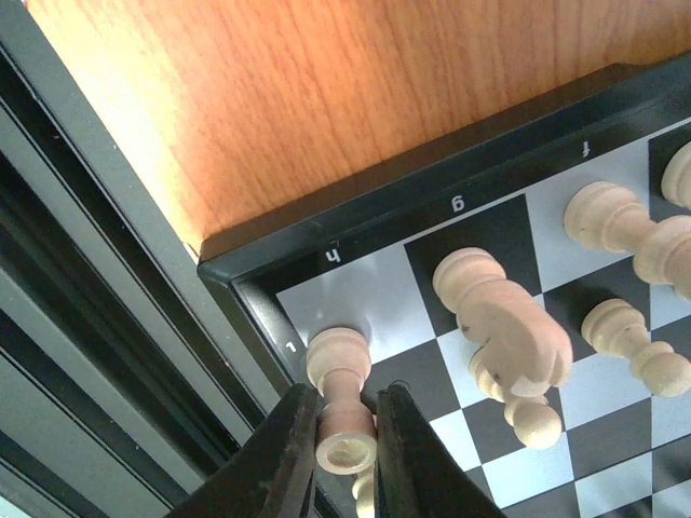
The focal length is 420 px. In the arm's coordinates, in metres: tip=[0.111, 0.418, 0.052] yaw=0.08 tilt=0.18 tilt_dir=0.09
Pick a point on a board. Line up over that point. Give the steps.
Board: at (620, 459)
Spot straight below the gripper: (350, 408)
Offset right in the picture ≈ 0.109 m
Offset up in the picture ≈ -0.067 m
Picture right, in the arm's axes = (cos(yaw), sin(yaw)) = (cos(0.08), sin(0.08)) = (0.997, 0.080)
Picture up, in the arm's axes = (-sin(yaw), cos(yaw)) = (-0.080, 0.997)
Move = offset right × picture right + offset up × picture up = 0.109 × (0.997, 0.080) + (-0.067) × (-0.080, 0.997) = (0.114, -0.058) m
Goal = tip + move = (0.111, 0.418) + (0.114, -0.058) = (0.225, 0.360) m
Distance to move = √(0.114² + (-0.058)²) = 0.128 m
Lined up to begin with (within 0.02 m)? 0.128 ≥ 0.02, so no
